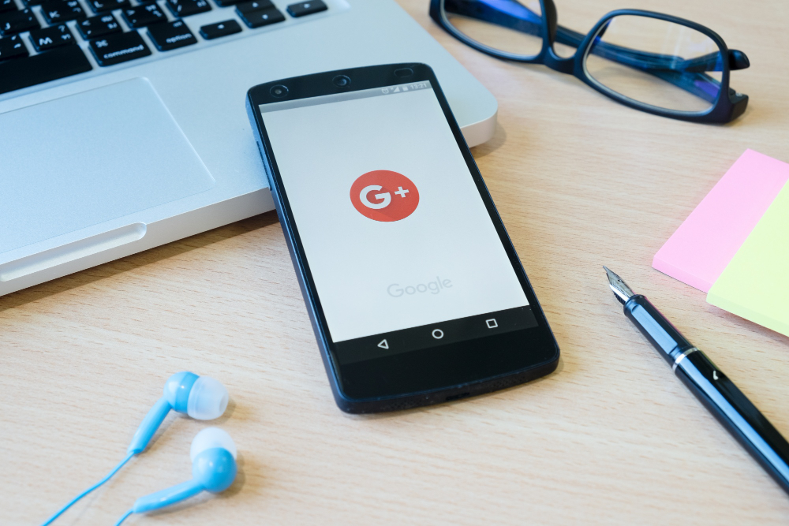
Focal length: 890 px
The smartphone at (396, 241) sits 10.6 inches from the camera.
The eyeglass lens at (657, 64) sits 14.5 inches from the camera.
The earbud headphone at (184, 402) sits 9.3 inches from the camera.
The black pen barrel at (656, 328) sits 10.1 inches from the camera.
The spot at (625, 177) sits 12.5 inches from the camera.
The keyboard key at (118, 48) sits 12.9 inches from the camera.
